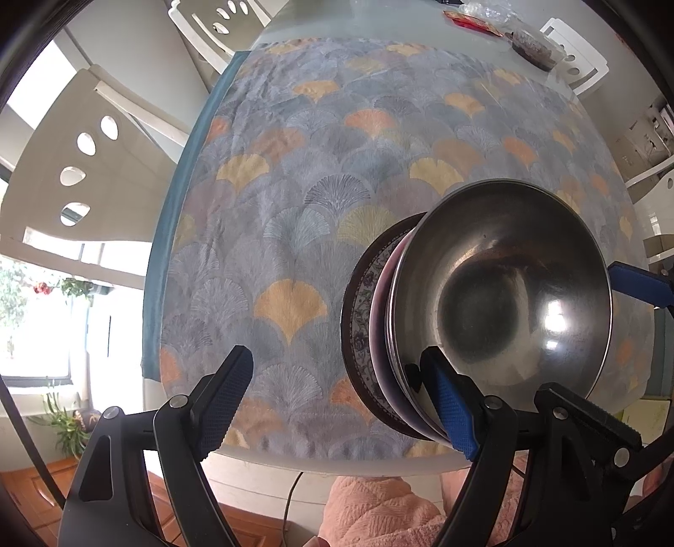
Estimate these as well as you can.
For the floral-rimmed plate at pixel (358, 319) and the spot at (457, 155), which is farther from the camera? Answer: The spot at (457, 155).
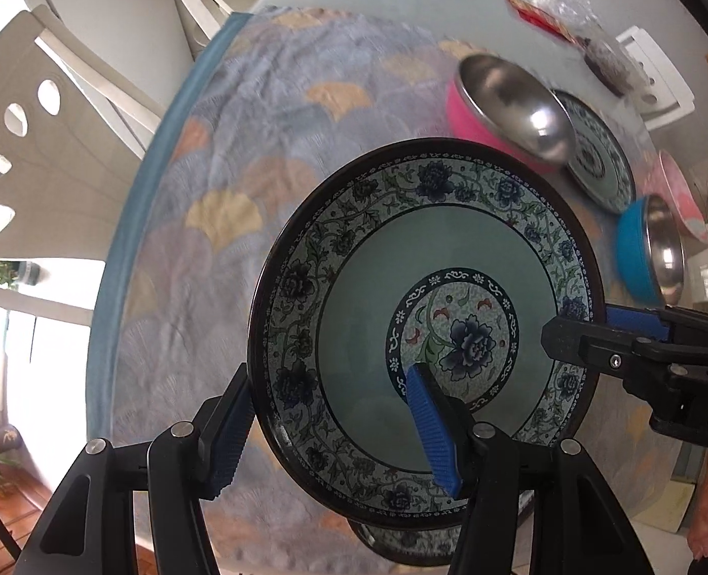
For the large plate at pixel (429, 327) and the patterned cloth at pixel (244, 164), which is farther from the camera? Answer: The patterned cloth.
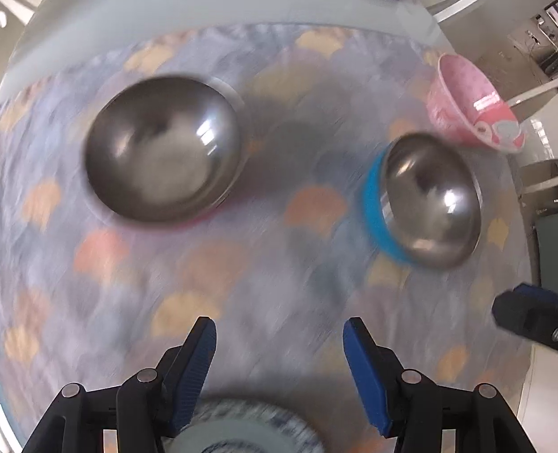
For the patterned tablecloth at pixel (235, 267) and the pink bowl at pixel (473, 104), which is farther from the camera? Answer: The pink bowl.
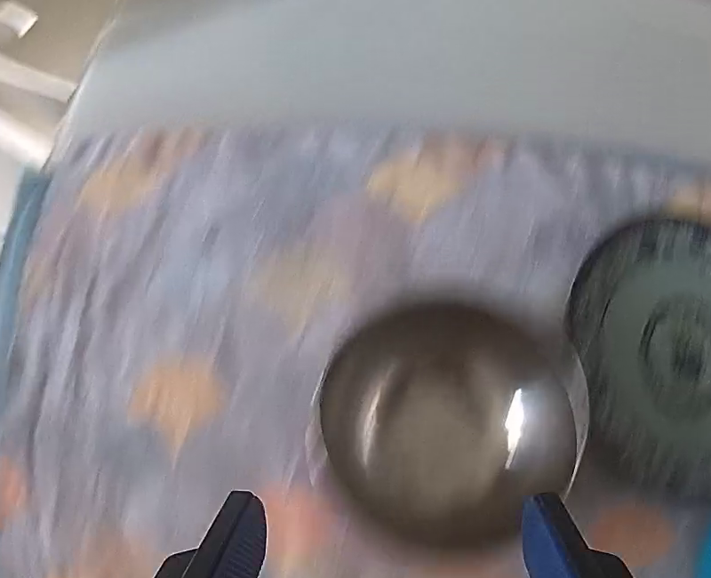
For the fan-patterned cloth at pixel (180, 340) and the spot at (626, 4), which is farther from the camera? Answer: The spot at (626, 4).
